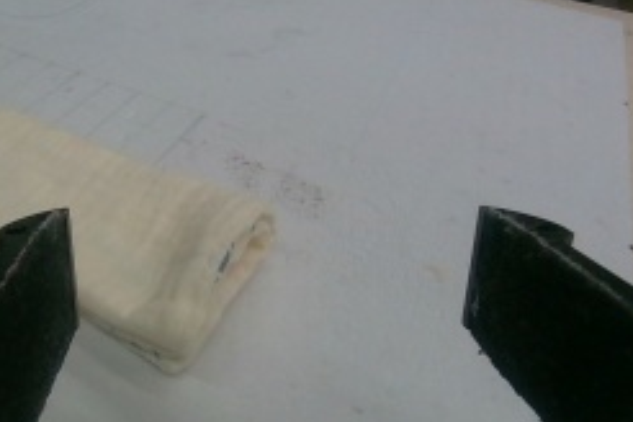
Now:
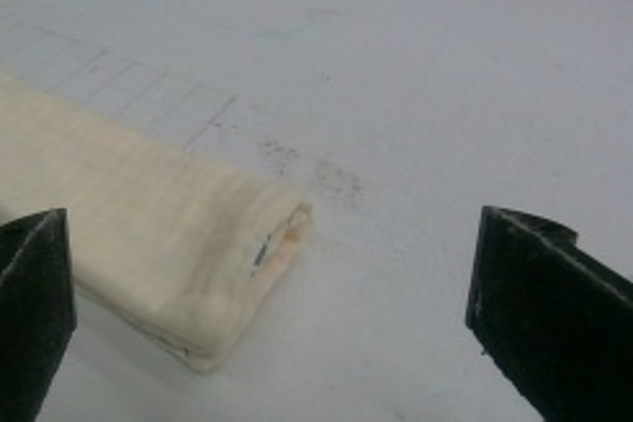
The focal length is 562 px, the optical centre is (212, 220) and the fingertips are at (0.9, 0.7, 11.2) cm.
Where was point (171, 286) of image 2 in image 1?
[141, 293]
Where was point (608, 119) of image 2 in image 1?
[555, 130]
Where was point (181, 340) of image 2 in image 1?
[151, 344]
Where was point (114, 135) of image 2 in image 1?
[88, 152]
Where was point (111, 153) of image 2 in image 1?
[85, 169]
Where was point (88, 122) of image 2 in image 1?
[63, 140]
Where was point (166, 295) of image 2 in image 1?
[136, 302]
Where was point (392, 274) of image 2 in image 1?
[351, 278]
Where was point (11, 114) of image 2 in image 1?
out of view
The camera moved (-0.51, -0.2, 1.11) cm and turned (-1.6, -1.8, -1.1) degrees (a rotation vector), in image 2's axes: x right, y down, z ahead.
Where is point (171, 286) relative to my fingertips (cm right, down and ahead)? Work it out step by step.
Match in image 1: (141, 293)
Lens distortion: small
Corrected for the turn = (141, 293) rotated by (1.6, 1.8, 1.1) degrees = (158, 276)
Shift in x = 158 - 171 = -13 px
Pixels from centre = 158 - 212 = -54 px
Depth = (focal length * move right - pixels from centre * move ahead) / shift = (562 * (-0.51) - (-54) * 1.11) / (-13) = (-286.62 - (-59.94)) / (-13) = -226.68 / (-13) = 17.4 cm
Right of the camera = (x - centre x) * depth / focal length = (171 - 212) * 17.4 / 562 = -1.3 cm
Down from the camera = (y - centre y) * depth / focal length = (286 - 220) * 17.4 / 562 = 2.0 cm
Offset = (right, down, depth) - fingertips = (-1.3, 2.0, 17.4) - (0.9, 0.7, 11.2) = (-2.2, 1.3, 6.2) cm
Is that point where the fingertips would close? no
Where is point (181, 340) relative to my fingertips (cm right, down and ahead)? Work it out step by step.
Match in image 1: (151, 344)
Lens distortion: small
Corrected for the turn = (151, 344) rotated by (1.6, 1.8, 1.1) degrees = (167, 326)
Shift in x = 167 - 181 = -14 px
Pixels from centre = 167 - 212 = -45 px
Depth = (focal length * move right - pixels from centre * move ahead) / shift = (562 * (-0.51) - (-45) * 1.11) / (-14) = (-286.62 - (-49.95)) / (-14) = -236.67 / (-14) = 16.9 cm
Right of the camera = (x - centre x) * depth / focal length = (181 - 212) * 16.9 / 562 = -0.9 cm
Down from the camera = (y - centre y) * depth / focal length = (340 - 220) * 16.9 / 562 = 3.6 cm
Offset = (right, down, depth) - fingertips = (-0.9, 3.6, 16.9) - (0.9, 0.7, 11.2) = (-1.8, 2.9, 5.7) cm
Is that point where the fingertips would close? no
